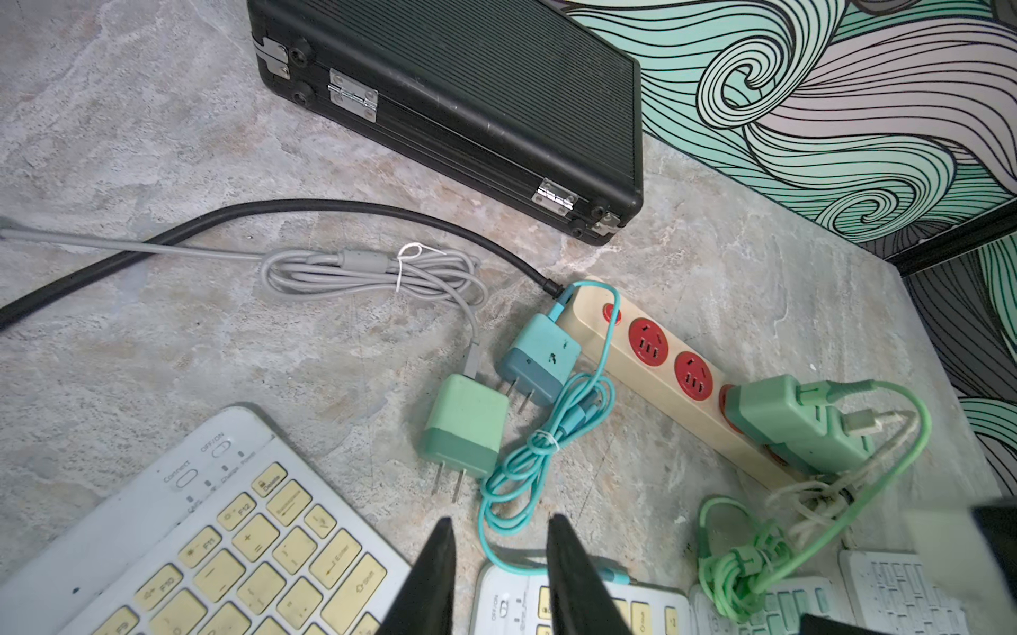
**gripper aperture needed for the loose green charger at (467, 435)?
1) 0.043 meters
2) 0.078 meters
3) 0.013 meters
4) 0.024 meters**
1

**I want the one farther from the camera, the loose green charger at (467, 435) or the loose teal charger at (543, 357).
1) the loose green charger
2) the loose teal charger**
2

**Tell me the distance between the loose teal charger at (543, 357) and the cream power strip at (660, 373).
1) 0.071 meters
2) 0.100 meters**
2

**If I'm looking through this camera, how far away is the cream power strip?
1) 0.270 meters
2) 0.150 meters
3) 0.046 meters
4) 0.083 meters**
1

